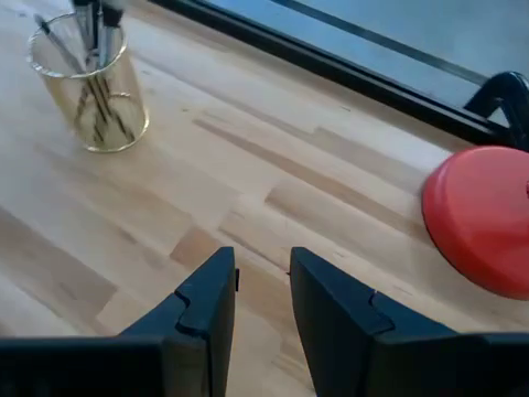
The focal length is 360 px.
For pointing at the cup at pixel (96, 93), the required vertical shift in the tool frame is up.
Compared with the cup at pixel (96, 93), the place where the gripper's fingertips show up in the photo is lower.
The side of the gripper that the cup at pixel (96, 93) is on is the left.
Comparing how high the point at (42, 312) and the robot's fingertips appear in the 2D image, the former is lower.
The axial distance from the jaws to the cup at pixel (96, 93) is 21.7 centimeters.
